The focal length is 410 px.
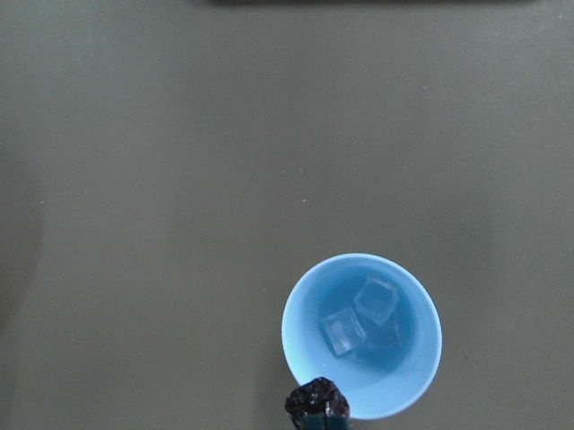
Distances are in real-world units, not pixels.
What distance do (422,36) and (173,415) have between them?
328 millimetres

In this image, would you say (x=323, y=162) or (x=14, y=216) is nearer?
(x=323, y=162)

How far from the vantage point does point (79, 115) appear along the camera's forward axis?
356mm

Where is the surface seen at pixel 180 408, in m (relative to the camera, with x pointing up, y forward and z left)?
(-0.140, 0.296, 0.077)

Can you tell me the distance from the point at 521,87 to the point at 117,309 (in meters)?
0.33

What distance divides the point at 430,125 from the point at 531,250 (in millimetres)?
105

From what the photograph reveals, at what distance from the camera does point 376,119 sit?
0.30m

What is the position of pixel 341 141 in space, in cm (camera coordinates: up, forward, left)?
(5.3, 30.3, -3.9)

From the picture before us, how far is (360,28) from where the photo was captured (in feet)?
1.03

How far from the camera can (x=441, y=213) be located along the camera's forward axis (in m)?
0.28

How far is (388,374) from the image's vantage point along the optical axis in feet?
0.78

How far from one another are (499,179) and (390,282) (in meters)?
0.11

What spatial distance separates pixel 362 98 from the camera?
0.999ft

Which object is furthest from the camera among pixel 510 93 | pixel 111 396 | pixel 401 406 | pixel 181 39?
pixel 181 39

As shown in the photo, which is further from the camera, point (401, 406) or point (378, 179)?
point (378, 179)

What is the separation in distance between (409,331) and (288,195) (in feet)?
0.41

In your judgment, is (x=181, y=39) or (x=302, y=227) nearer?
(x=302, y=227)

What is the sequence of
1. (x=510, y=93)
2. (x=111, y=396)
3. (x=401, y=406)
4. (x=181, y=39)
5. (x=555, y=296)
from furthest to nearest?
(x=181, y=39)
(x=111, y=396)
(x=510, y=93)
(x=555, y=296)
(x=401, y=406)

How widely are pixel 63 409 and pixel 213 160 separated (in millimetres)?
222

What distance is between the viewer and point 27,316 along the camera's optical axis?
0.34m

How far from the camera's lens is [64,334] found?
12.81 inches

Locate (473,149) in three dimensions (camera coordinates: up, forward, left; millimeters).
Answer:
(44, 282, -126)

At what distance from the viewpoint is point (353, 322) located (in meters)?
0.27
